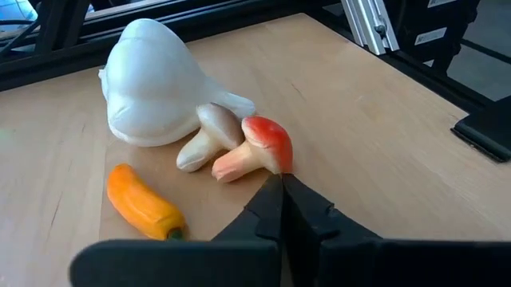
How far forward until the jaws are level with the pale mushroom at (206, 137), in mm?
12 mm

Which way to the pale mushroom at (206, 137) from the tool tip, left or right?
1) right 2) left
2

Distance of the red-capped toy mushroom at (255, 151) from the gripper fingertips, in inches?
0.8 in

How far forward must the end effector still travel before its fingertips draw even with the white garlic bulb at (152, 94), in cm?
1.8 cm

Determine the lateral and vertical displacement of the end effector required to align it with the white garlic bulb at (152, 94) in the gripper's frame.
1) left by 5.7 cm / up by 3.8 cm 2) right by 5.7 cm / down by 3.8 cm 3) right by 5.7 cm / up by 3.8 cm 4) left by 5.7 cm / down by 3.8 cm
1

